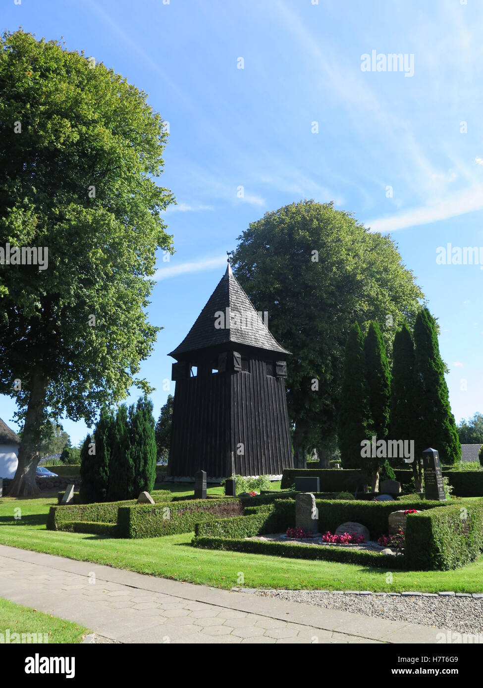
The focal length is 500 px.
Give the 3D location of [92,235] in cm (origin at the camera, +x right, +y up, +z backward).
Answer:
(-658, 480, -2205)

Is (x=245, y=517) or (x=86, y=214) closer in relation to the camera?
(x=245, y=517)

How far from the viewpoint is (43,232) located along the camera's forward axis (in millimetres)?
21203

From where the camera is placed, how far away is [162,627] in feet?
17.2

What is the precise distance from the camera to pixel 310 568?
8734 mm

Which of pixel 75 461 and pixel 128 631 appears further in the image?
pixel 75 461

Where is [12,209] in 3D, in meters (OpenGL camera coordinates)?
(-9.25, 5.43, -20.19)

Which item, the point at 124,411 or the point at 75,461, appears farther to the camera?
the point at 75,461

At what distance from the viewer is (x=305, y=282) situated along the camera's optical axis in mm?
32188

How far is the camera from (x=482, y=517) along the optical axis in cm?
1123

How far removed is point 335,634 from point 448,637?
113 centimetres

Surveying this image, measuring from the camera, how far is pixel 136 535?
42.0ft

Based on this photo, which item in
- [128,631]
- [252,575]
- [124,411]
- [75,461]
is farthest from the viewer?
[75,461]

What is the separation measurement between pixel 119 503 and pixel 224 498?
3490 millimetres

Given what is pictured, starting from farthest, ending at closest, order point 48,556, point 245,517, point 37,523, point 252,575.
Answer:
point 37,523
point 245,517
point 48,556
point 252,575

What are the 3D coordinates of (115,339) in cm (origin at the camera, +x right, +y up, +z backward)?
(-602, 20, -2381)

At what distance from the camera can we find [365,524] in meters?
13.4

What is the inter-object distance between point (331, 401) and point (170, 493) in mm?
15978

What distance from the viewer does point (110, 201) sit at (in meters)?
25.3

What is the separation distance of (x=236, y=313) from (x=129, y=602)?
68.1ft

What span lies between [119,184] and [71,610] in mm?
21806

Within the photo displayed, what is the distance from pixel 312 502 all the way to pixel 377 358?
976 centimetres

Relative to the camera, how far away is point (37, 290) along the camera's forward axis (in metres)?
21.8
